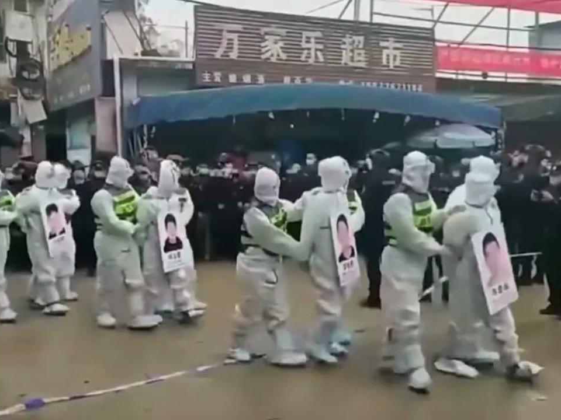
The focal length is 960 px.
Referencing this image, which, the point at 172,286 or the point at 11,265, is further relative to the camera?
the point at 11,265

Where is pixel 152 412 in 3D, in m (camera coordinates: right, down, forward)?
(-0.74, 1.17, 5.55)

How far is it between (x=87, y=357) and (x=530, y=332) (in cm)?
355

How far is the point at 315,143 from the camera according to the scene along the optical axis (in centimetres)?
1257

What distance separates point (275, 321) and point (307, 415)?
1130mm

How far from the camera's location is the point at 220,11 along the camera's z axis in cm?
1360

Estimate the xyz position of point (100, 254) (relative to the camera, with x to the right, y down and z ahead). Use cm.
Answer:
(-152, 38, 808)

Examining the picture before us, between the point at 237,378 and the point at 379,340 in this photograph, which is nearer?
the point at 237,378

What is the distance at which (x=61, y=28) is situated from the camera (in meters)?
13.5

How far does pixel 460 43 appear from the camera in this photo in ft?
51.4

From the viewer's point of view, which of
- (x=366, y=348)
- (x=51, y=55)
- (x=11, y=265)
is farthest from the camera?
(x=51, y=55)

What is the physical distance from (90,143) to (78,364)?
6.39 metres

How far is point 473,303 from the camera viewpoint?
6249 mm

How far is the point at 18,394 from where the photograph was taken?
606 cm

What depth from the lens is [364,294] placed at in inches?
376

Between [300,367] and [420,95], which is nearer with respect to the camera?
[300,367]

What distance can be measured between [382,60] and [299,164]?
11.2 feet

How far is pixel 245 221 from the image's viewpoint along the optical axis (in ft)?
21.7

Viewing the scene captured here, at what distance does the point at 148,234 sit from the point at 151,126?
15.4ft

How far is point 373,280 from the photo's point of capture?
9.24m

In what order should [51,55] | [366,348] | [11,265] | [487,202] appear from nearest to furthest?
[487,202] → [366,348] → [11,265] → [51,55]

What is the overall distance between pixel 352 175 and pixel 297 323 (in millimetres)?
1600

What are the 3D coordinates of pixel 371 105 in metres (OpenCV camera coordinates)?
(1.19, -1.35, 12.51)
